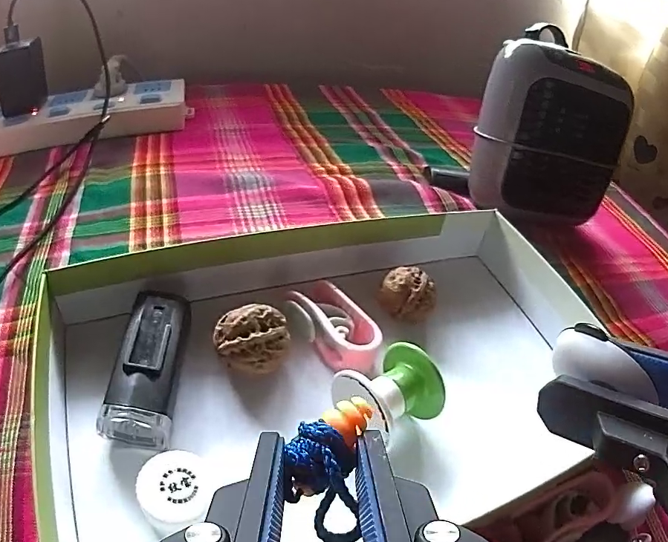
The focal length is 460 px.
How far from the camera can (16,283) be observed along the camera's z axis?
20.5cm

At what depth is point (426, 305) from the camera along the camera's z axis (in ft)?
0.687

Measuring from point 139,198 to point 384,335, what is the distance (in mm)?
178

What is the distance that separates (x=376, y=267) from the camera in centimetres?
24.4

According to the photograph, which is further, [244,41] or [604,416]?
[244,41]

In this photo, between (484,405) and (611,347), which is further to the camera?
(484,405)

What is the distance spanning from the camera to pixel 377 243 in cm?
23.4

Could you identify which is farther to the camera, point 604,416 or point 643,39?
point 643,39

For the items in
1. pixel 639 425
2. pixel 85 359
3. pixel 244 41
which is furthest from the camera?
pixel 244 41

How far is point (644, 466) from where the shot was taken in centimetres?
8.8

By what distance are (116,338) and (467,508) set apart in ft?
0.541

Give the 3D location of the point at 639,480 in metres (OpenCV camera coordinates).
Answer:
(0.133, 0.084, 0.149)

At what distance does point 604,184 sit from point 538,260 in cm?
12.8

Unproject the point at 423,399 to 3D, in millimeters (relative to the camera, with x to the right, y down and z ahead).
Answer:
(34, 48, 165)

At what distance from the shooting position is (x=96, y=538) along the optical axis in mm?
121

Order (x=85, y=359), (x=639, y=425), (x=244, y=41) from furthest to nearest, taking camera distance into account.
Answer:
(x=244, y=41) → (x=85, y=359) → (x=639, y=425)

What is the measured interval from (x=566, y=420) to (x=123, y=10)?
1.781 ft

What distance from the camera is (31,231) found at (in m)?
0.240

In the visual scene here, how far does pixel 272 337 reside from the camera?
0.174m

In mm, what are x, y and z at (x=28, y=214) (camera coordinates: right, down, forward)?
(-199, -43, 252)

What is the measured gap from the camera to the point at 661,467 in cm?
8.3

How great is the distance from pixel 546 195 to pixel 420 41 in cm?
36.2

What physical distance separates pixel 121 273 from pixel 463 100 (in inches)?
19.89
